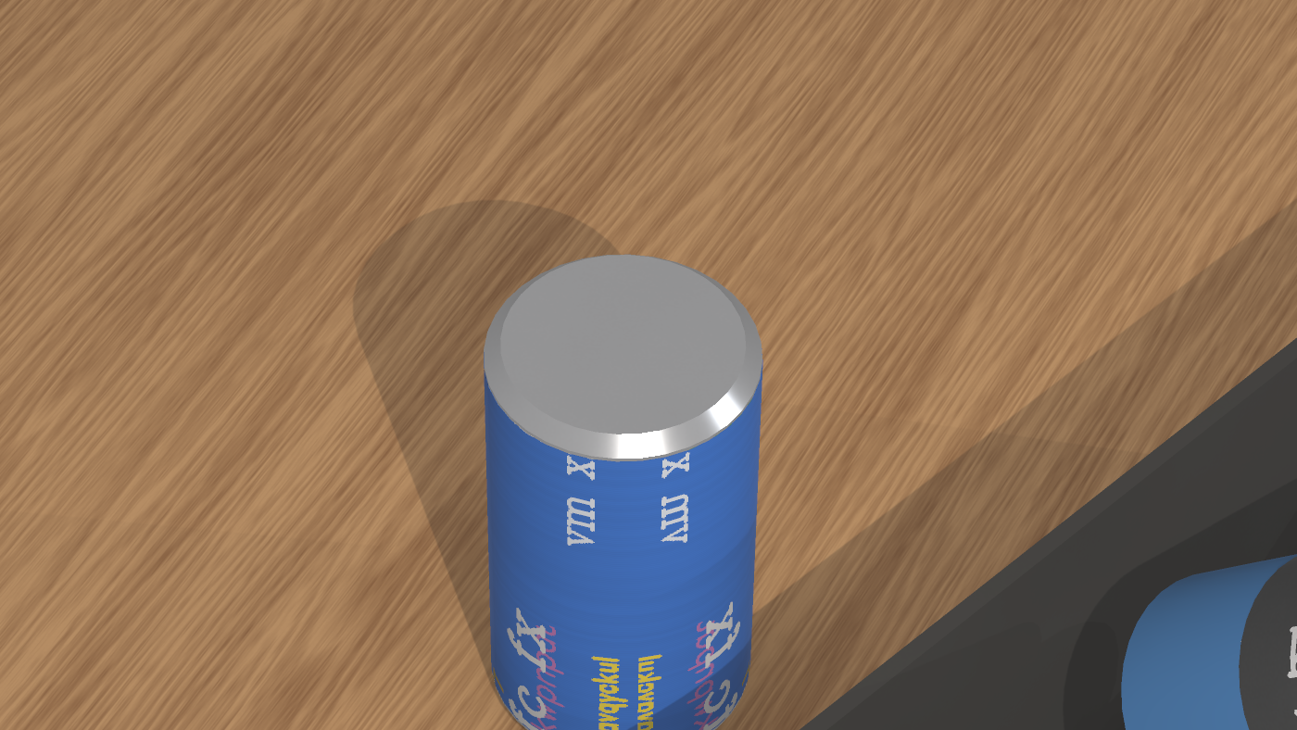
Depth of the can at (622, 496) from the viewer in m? Approx. 1.062 m.
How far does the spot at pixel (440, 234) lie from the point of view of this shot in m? Approx. 1.266 m.
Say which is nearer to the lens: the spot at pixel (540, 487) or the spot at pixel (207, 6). The spot at pixel (540, 487).
